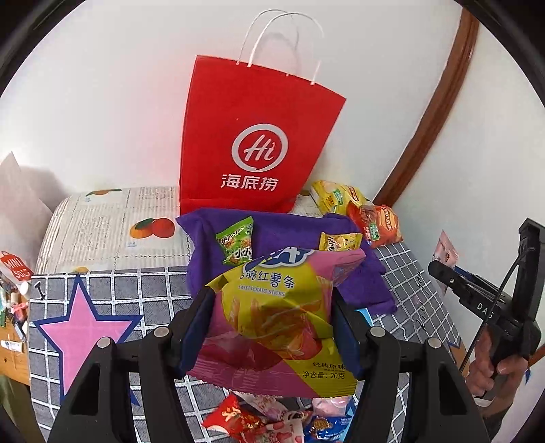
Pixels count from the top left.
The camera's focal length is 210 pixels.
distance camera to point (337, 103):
25.8 centimeters.
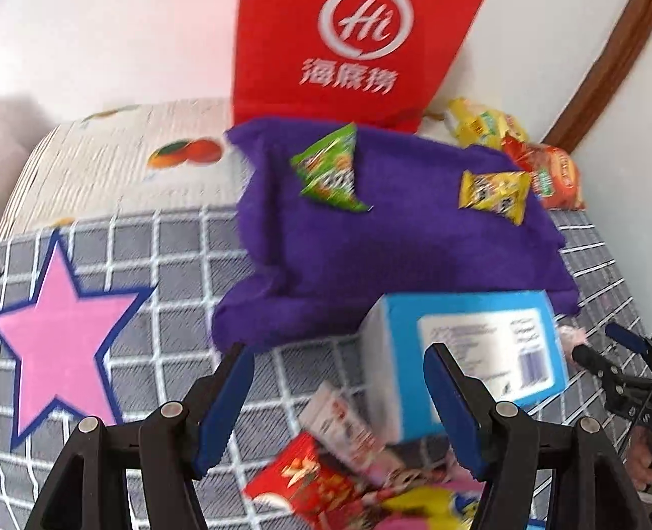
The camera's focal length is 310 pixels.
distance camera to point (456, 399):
7.7 centimeters.
